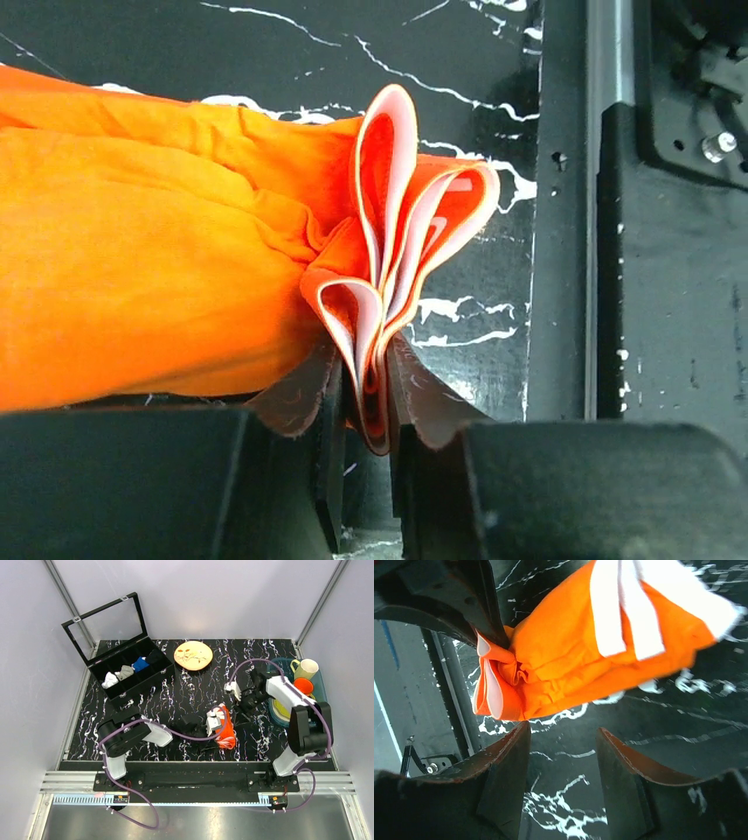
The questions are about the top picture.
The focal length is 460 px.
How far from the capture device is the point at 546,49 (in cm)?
23.4

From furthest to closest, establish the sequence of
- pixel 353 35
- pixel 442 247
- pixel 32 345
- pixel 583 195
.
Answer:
pixel 583 195 → pixel 353 35 → pixel 442 247 → pixel 32 345

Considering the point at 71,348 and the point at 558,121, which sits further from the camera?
the point at 558,121

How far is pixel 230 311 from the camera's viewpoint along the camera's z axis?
12.1cm

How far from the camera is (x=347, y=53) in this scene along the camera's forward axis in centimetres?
18.6

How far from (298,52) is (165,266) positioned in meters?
0.111

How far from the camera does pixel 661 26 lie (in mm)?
228

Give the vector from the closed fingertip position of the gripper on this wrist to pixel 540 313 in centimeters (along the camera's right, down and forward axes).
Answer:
(7.5, -0.6, 5.2)

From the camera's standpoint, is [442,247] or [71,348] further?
[442,247]

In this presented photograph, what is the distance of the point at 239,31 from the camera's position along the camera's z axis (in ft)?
0.572

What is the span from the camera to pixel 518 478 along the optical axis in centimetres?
3.2

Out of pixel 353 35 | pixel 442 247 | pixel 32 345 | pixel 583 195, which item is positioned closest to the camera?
pixel 32 345

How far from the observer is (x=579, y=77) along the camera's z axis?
0.245 m

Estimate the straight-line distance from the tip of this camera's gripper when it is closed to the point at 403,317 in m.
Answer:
0.030

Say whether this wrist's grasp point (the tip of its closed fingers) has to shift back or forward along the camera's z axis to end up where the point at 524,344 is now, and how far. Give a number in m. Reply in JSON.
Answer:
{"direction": "forward", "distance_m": 0.027}

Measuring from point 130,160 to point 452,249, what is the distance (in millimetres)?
90

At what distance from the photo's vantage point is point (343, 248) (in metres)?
0.131

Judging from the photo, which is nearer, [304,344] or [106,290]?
[106,290]

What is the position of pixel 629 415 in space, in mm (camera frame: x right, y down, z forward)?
(102, 53, 181)

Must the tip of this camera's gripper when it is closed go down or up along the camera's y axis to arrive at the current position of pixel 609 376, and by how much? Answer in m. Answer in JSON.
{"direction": "down", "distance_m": 0.019}

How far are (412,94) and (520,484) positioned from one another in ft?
0.604

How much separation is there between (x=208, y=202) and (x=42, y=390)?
60 millimetres

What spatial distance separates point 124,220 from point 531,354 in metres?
0.159

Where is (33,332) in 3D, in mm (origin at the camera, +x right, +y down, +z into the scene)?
(-79, 11, 104)

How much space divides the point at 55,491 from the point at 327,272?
9.2 cm

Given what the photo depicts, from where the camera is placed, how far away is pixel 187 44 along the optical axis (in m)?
0.167

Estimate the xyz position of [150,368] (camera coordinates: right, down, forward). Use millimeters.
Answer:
(-57, 21, 115)
